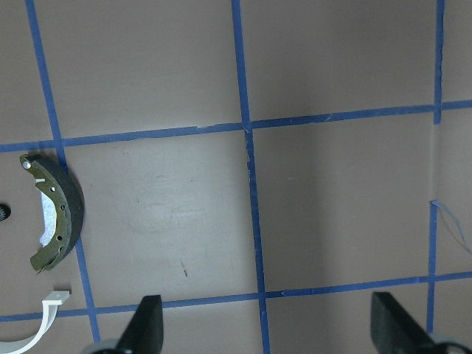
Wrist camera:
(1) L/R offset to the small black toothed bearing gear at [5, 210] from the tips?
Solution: 12.6 inches left, more or less.
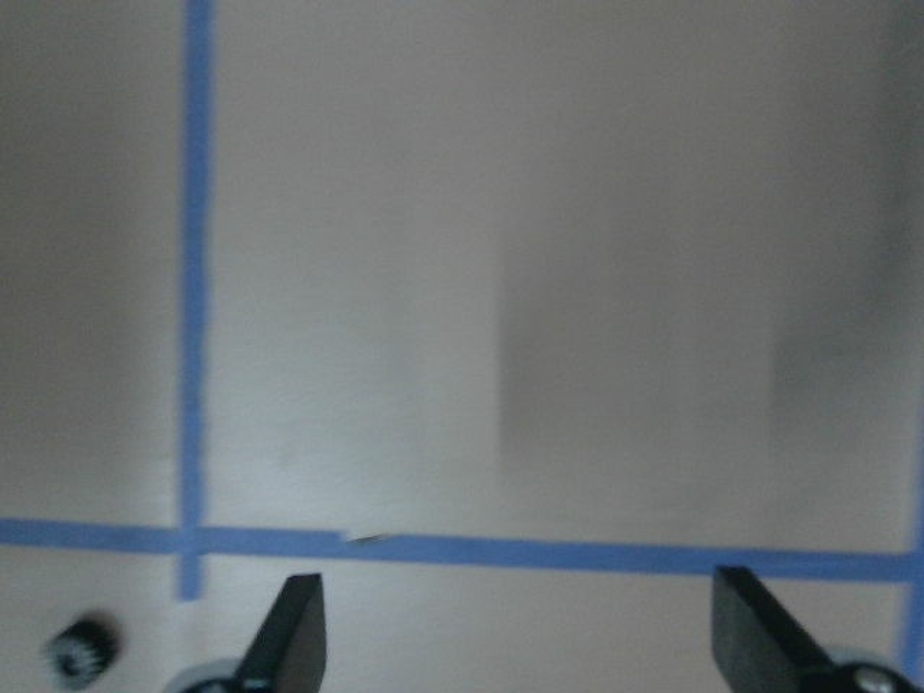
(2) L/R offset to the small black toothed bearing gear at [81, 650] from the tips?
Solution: 6.2 inches left, more or less.
